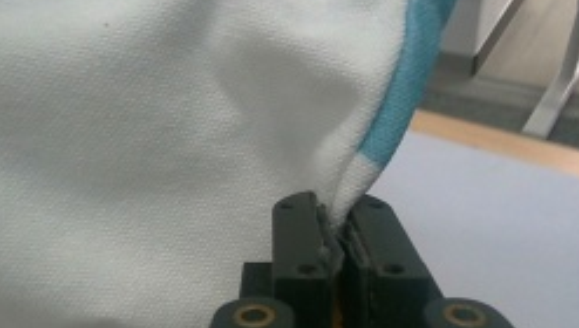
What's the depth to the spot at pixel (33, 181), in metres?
0.13 metres.
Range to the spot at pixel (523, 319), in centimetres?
28 centimetres.
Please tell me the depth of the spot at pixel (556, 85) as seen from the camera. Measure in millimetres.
1623 millimetres.
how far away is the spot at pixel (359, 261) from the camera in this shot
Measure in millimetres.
85 millimetres.
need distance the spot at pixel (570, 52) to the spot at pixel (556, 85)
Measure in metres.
0.10 metres.
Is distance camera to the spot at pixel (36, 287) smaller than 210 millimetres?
Yep.
